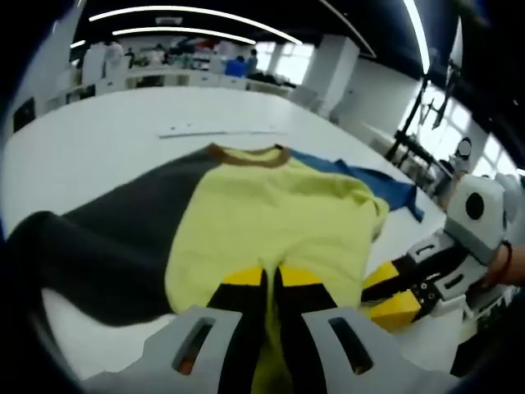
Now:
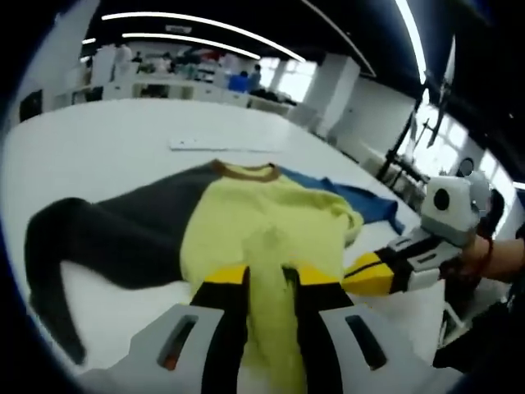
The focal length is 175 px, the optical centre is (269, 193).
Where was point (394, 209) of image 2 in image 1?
[414, 195]
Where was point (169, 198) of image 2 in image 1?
[154, 196]
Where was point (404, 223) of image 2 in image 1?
[423, 210]
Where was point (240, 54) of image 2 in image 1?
[235, 40]
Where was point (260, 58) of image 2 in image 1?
[256, 43]
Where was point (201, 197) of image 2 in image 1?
[194, 191]
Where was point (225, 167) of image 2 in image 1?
[224, 152]
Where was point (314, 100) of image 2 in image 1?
[313, 82]
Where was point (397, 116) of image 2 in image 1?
[399, 97]
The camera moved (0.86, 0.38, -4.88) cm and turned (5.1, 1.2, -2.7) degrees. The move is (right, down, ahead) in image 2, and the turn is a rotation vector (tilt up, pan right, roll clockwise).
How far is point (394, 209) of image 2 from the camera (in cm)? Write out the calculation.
Match in image 1: (414, 195)
Lens distortion: too large to triangulate
Estimated depth ≈ 35.6 cm
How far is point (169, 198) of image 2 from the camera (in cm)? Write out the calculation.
Match in image 1: (154, 196)
Lens distortion: too large to triangulate
Estimated depth ≈ 18.6 cm
